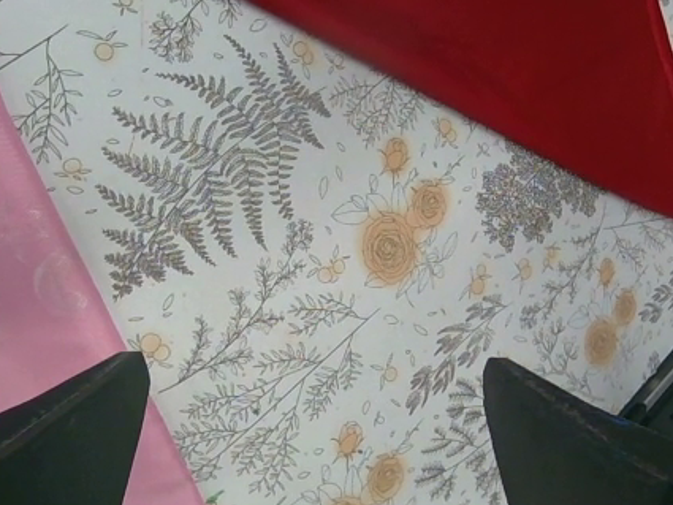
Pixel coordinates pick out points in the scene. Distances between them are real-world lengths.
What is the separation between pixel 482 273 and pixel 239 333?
179mm

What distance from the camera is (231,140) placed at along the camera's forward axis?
0.325 metres

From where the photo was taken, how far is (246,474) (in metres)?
0.326

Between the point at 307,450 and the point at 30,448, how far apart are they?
274mm

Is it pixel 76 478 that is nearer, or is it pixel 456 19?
pixel 76 478

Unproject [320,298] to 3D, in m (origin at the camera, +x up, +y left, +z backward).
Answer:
(-0.026, 0.009, -0.353)

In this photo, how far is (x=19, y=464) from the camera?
8.4 centimetres

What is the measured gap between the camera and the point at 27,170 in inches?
10.52

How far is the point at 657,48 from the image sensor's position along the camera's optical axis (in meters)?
0.522

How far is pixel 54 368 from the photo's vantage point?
27.0 cm

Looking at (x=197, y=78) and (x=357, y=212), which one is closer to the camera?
(x=197, y=78)

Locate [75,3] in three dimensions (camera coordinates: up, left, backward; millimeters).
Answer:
(113, 119, -286)

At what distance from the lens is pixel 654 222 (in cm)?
52.9

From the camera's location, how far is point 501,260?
43.1 cm

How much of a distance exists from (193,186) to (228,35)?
0.264ft

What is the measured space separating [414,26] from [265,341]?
0.698 ft

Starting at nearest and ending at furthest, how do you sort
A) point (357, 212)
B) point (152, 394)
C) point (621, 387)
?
point (152, 394) → point (357, 212) → point (621, 387)

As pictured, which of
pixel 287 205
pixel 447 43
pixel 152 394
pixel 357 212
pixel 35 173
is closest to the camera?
pixel 35 173

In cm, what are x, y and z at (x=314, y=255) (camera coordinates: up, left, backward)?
(-0.2, 1.3, -35.1)

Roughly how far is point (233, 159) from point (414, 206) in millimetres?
122

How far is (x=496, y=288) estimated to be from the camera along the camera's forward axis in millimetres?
428

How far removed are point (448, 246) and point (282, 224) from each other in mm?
121

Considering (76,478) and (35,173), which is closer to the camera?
(76,478)
